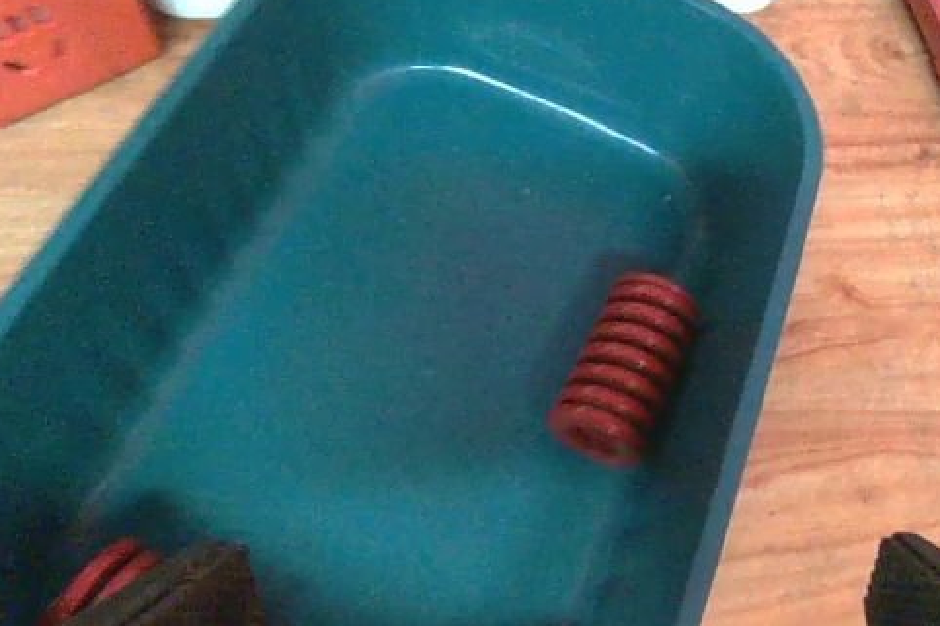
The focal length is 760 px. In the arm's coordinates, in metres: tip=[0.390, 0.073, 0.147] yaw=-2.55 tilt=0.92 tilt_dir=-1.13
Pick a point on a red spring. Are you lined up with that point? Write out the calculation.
Red spring: at (615, 394)
Where the gripper would land if it went straight down: (483, 622)
Offset right in the image ≈ 0.032 m
Offset up in the image ≈ 0.058 m
Image right, in the arm's axes = (cos(yaw), sin(yaw)) = (cos(-2.55), sin(-2.55)) = (-0.830, -0.558)
Image up, in the arm's axes = (-sin(yaw), cos(yaw)) = (0.558, -0.830)
Move = offset right × image right + offset up × image up = 0.032 × (-0.830, -0.558) + 0.058 × (0.558, -0.830) = (0.006, -0.066) m
Goal = tip + move = (0.390, 0.073) + (0.006, -0.066) = (0.396, 0.007) m
Distance to move = √(0.006² + (-0.066)²) = 0.066 m
Lined up (within 0.02 m)? 0.066 ≥ 0.02, so no
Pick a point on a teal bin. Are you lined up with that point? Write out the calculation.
Teal bin: at (295, 336)
Where the gripper would land if it went straight down: (483, 622)
Offset right in the image ≈ -0.061 m
Offset up in the image ≈ 0.080 m
Image right, in the arm's axes = (cos(yaw), sin(yaw)) = (cos(-2.55), sin(-2.55)) = (-0.830, -0.558)
Image up, in the arm's axes = (-sin(yaw), cos(yaw)) = (0.558, -0.830)
Move = offset right × image right + offset up × image up = -0.061 × (-0.830, -0.558) + 0.080 × (0.558, -0.830) = (0.095, -0.032) m
Goal = tip + move = (0.390, 0.073) + (0.095, -0.032) = (0.485, 0.041) m
Distance to move = √(0.095² + (-0.032)²) = 0.100 m
Lined up (within 0.02 m)? 0.100 ≥ 0.02, so no
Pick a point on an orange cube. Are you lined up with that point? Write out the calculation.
Orange cube: at (43, 14)
Where the gripper would land if it went straight down: (483, 622)
Offset right in the image ≈ -0.140 m
Offset up in the image ≈ 0.163 m
Image right, in the arm's axes = (cos(yaw), sin(yaw)) = (cos(-2.55), sin(-2.55)) = (-0.830, -0.558)
Image up, in the arm's axes = (-sin(yaw), cos(yaw)) = (0.558, -0.830)
Move = offset right × image right + offset up × image up = -0.140 × (-0.830, -0.558) + 0.163 × (0.558, -0.830) = (0.207, -0.057) m
Goal = tip + move = (0.390, 0.073) + (0.207, -0.057) = (0.597, 0.016) m
Distance to move = √(0.207² + (-0.057)²) = 0.215 m
Lined up (within 0.02 m)? 0.215 ≥ 0.02, so no
